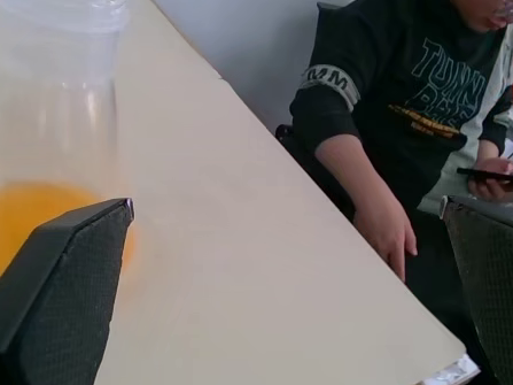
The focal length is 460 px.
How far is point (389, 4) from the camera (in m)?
0.849
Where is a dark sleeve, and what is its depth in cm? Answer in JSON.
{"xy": [354, 43], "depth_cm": 82.8}
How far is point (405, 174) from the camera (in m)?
0.887
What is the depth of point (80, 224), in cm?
7.8
